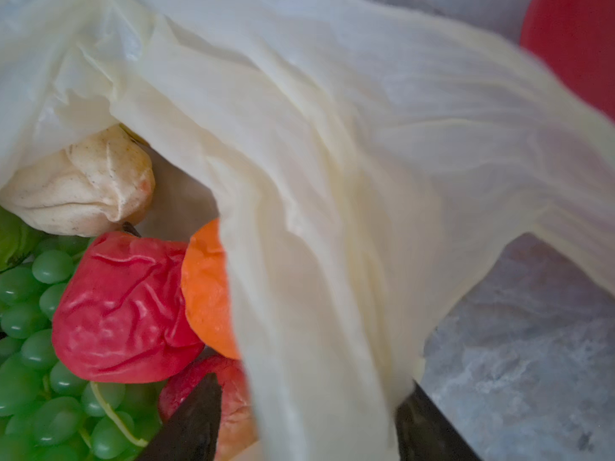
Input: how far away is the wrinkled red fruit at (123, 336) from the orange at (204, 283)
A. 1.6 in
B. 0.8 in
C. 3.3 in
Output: A. 1.6 in
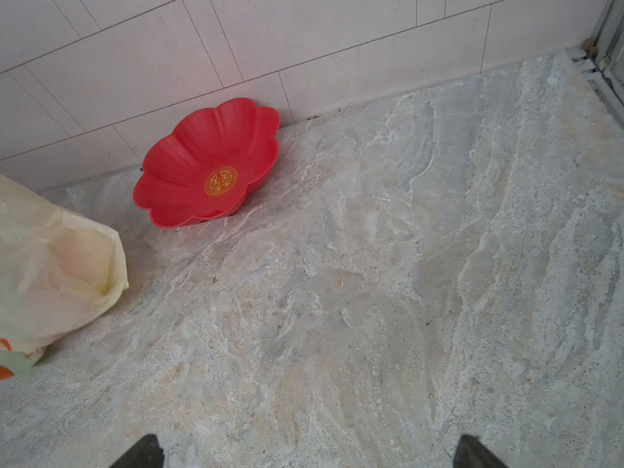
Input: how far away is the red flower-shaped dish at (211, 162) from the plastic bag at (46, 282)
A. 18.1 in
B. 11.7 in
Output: B. 11.7 in
